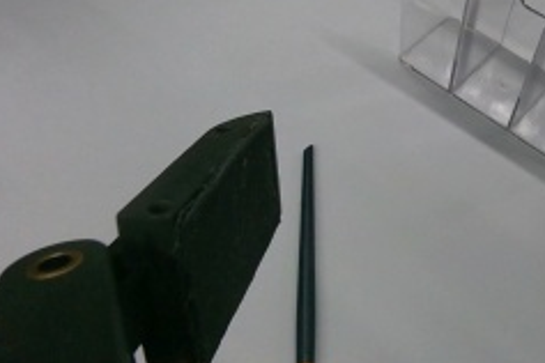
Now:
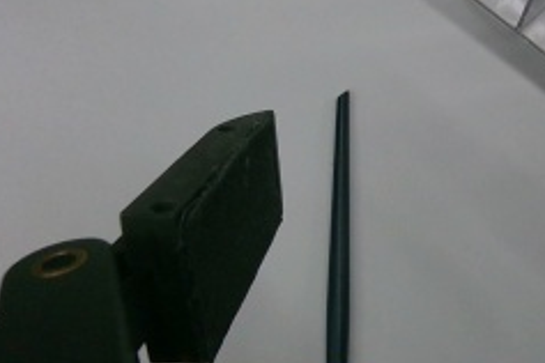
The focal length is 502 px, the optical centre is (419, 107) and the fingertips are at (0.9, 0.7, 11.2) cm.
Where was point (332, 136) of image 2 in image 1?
[299, 182]
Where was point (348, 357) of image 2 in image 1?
[315, 355]
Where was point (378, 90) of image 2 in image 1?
[338, 145]
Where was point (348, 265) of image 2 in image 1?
[314, 281]
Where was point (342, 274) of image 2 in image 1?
[309, 286]
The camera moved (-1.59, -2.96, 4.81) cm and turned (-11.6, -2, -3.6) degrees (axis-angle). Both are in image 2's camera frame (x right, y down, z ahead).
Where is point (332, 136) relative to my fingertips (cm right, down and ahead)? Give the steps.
In image 1: (299, 182)
Lens distortion: small
Without the rotation = (299, 182) rotated by (11.6, 2, 3.6) degrees = (317, 73)
Shift in y = 73 − 136 = -63 px
Pixels from centre = 73 − 107 = -34 px
Depth = (focal length × move down − pixels from centre × move ahead) / shift = (502 × (-2.96) − (-34) × 4.81) / (-63) = (-1485.92 − (-163.54)) / (-63) = -1322.38 / (-63) = 21.0 cm
Right of the camera = (x − centre x) × depth / focal length = (332 − 419) × 21.0 / 502 = -3.6 cm
Down from the camera = (y − centre y) × depth / focal length = (136 − 107) × 21.0 / 502 = 1.2 cm
Offset = (right, down, depth) − fingertips = (-3.6, 1.2, 21.0) − (0.9, 0.7, 11.2) = (-4.5, 0.5, 9.8) cm
Between the fingers? no
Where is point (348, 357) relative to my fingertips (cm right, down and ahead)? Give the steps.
In image 1: (315, 355)
Lens distortion: small
Without the rotation = (315, 355) rotated by (11.6, 2, 3.6) degrees = (329, 232)
Shift in y = 232 − 357 = -125 px
Pixels from centre = 232 − 107 = 125 px
Depth = (focal length × move down − pixels from centre × move ahead) / shift = (502 × (-2.96) − 125 × 4.81) / (-125) = (-1485.92 − 601.25) / (-125) = -2087.17 / (-125) = 16.7 cm
Right of the camera = (x − centre x) × depth / focal length = (348 − 419) × 16.7 / 502 = -2.4 cm
Down from the camera = (y − centre y) × depth / focal length = (357 − 107) × 16.7 / 502 = 8.3 cm
Offset = (right, down, depth) − fingertips = (-2.4, 8.3, 16.7) − (0.9, 0.7, 11.2) = (-3.3, 7.6, 5.5) cm
Between the fingers? no
